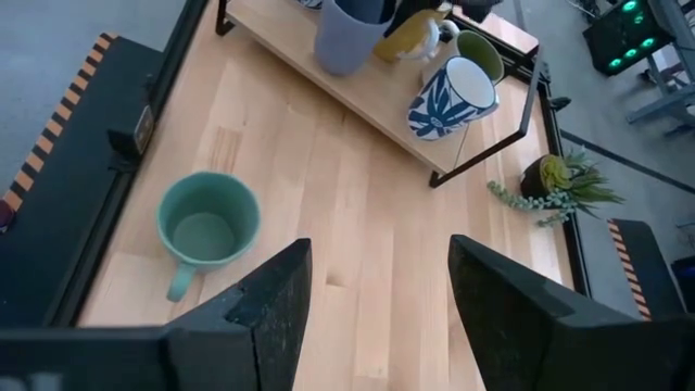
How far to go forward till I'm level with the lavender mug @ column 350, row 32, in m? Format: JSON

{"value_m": 0.367}

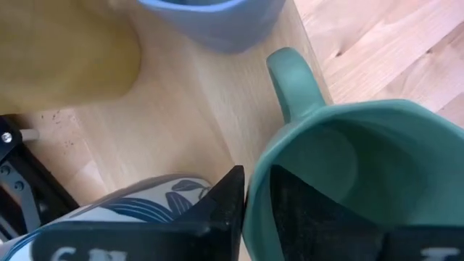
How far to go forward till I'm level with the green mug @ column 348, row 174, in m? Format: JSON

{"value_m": 0.047}

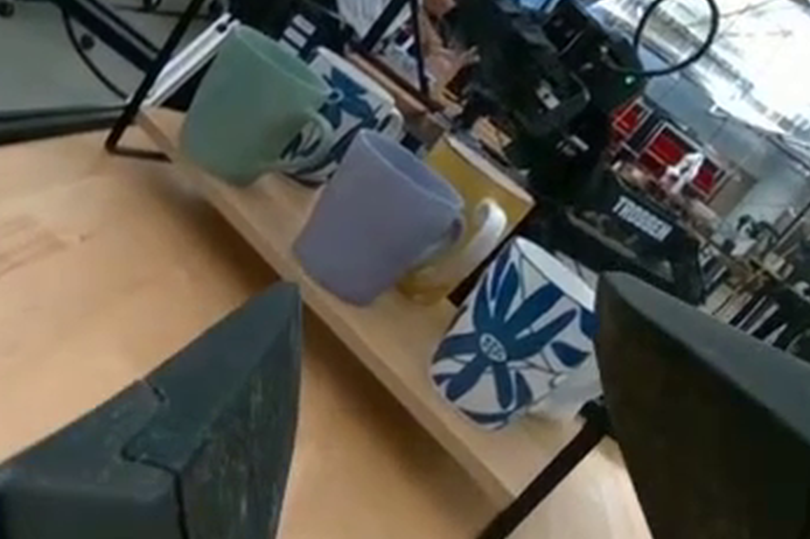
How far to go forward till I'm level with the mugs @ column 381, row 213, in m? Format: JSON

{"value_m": 0.365}

